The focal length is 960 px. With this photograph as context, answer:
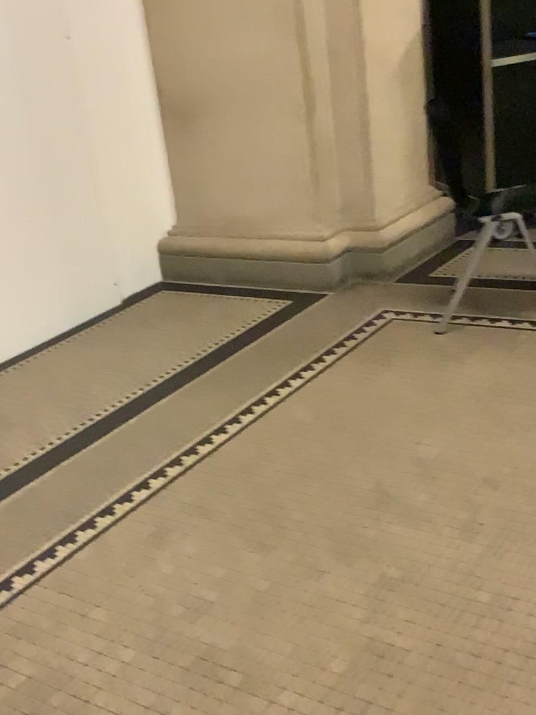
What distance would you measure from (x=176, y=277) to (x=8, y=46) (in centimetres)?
138

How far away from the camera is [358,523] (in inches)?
99.6

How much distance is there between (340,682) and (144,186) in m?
3.32

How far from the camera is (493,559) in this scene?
90.7 inches

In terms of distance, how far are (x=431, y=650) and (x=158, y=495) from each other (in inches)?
41.0

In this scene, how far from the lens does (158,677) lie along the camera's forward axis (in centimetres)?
203

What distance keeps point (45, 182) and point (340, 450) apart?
6.77ft

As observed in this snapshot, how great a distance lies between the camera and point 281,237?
4.58 m

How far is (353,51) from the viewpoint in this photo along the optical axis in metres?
4.30

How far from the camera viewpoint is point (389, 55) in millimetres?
4492

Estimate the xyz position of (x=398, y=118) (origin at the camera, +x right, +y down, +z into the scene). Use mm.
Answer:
(614, -1120, 4613)

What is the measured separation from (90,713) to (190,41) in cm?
335

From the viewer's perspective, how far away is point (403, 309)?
159 inches

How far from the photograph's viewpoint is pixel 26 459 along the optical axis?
3132 mm

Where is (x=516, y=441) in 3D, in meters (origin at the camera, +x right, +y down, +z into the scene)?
(0.73, 0.25, 2.84)

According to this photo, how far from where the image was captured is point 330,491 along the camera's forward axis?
2.70 meters

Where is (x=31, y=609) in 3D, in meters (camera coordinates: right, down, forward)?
(-0.58, 0.62, 2.32)
